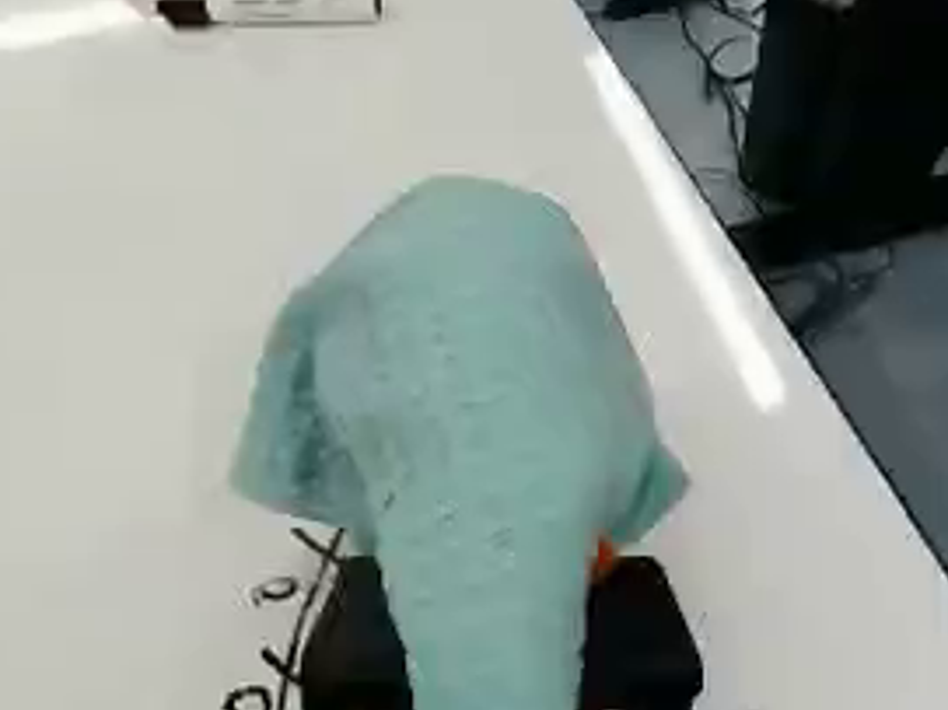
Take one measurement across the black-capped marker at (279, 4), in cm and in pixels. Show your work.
Real span ≈ 12.0 cm
Edges: (159, 7), (382, 2)
Span in pixels = √((382 - 159)² + (7 - 2)²) = 223 px
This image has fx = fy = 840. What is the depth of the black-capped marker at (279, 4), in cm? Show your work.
Distance from the camera = focal length × real span / span in pixels = 840 × 12.0 / 223 = 45.2 cm
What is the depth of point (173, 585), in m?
0.261
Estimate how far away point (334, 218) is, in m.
0.356
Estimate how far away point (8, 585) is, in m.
0.262
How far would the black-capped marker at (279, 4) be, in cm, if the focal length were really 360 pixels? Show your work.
Distance from the camera = focal length × real span / span in pixels = 360 × 12.0 / 223 = 19.4 cm
